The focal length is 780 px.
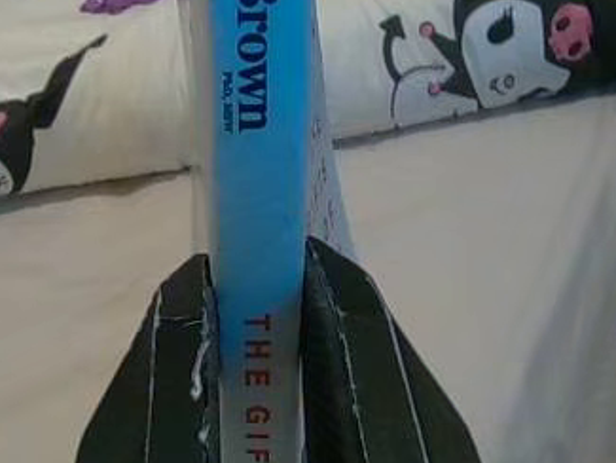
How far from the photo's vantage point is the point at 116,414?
78 mm

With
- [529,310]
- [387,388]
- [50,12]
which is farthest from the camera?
[50,12]

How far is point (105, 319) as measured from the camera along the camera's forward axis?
44.1cm

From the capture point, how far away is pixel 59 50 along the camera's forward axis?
0.609 m

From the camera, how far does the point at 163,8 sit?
544 millimetres

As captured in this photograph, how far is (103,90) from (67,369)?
19.5 cm

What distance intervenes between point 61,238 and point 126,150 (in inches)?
2.95

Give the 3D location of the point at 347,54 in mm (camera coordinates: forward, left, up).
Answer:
(535, -27, 122)

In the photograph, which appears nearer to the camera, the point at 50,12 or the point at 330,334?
the point at 330,334

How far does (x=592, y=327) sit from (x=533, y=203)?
0.081 m

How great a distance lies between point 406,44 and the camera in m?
0.542

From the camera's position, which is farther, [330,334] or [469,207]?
[469,207]

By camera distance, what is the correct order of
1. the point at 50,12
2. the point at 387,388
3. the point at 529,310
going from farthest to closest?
the point at 50,12 → the point at 529,310 → the point at 387,388

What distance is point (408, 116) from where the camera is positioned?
0.558 meters

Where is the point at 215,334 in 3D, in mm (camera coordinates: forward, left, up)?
(94, 11, -12)

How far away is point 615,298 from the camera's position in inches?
19.82

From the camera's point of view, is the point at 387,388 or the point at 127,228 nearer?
the point at 387,388

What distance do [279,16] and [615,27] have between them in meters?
0.539

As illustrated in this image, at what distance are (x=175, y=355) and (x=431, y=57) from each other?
490 mm

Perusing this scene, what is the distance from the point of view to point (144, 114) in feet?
1.702

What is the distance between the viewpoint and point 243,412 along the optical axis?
10.7cm

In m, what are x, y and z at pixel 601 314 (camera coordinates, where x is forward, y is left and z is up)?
(0.476, -0.165, -0.045)

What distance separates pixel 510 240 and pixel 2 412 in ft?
0.980
